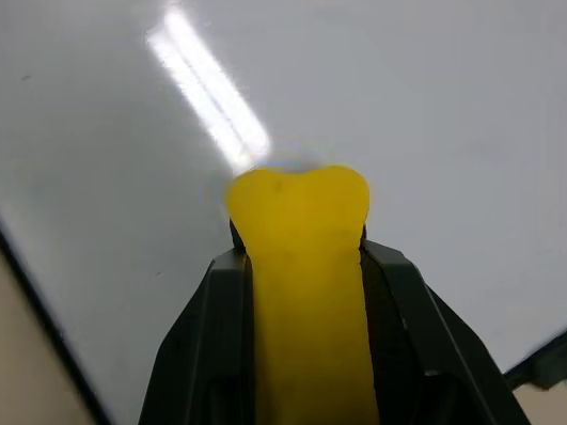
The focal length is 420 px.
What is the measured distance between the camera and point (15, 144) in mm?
101

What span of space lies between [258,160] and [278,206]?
1.05 inches

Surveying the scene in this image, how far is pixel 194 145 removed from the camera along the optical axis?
0.12 m

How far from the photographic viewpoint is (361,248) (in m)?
0.09

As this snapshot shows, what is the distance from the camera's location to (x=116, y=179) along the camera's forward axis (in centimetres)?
10.7

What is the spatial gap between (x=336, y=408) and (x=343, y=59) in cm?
9.7

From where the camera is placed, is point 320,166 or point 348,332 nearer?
point 348,332

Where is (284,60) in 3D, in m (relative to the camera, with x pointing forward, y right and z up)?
(0.123, 0.000, 0.044)

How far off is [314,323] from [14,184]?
80 mm

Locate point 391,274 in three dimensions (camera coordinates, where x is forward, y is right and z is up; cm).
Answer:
(7.8, 2.0, -1.1)

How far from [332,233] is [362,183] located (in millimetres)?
17

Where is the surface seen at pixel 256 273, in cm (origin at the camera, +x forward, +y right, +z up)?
(8.9, -0.6, -1.3)

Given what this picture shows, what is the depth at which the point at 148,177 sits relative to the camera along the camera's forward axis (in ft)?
0.36

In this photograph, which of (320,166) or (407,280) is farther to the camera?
(320,166)

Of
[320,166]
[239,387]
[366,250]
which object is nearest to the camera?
[239,387]

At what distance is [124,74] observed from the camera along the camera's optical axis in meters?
0.11

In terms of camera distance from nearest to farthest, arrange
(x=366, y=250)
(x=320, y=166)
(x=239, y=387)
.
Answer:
(x=239, y=387), (x=366, y=250), (x=320, y=166)

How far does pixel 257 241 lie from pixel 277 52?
0.06 m

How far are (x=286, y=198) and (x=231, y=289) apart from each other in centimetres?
2.9

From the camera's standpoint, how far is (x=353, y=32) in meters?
0.13

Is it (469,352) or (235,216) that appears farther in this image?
(235,216)

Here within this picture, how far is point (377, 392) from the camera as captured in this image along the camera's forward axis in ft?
0.25

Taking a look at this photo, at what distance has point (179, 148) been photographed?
114mm
